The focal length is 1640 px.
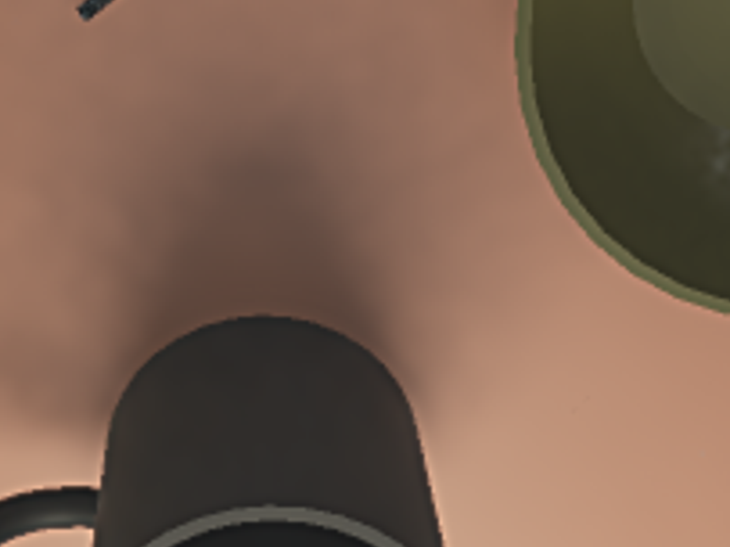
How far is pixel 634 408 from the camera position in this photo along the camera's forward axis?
0.410 meters

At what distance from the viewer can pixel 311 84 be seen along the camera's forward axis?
373mm

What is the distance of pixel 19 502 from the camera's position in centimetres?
37.7

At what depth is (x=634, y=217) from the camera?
0.362m

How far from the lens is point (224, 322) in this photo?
1.284 feet
